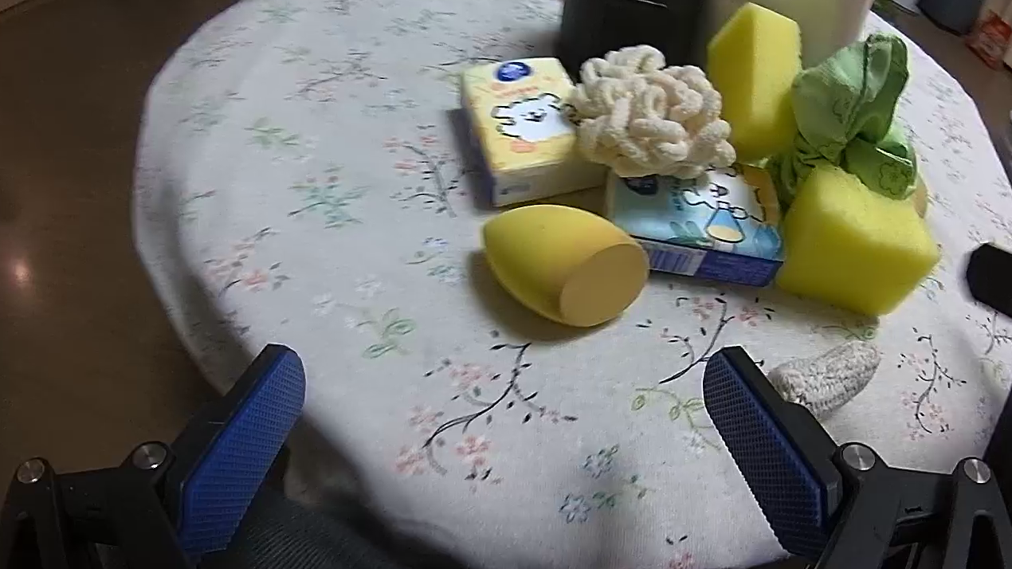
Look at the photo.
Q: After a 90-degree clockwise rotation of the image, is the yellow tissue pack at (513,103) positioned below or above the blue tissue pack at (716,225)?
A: above
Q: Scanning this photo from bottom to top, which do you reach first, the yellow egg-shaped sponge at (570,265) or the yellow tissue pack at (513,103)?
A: the yellow egg-shaped sponge
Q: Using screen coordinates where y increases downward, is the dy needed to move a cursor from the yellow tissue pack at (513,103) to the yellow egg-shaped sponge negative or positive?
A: positive
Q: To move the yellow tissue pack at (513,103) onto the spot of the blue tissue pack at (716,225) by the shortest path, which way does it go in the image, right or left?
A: right
